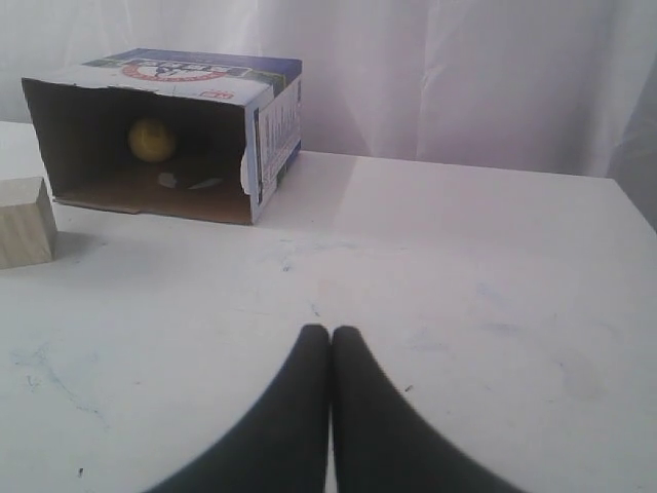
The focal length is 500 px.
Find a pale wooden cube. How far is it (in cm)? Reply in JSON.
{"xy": [26, 220], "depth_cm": 45.4}
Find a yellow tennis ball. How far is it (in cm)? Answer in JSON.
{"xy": [150, 140], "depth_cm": 66.4}
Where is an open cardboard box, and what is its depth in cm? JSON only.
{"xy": [269, 127], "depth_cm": 55.9}
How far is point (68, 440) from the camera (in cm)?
31.4
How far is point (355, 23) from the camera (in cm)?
70.1
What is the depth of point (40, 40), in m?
0.827
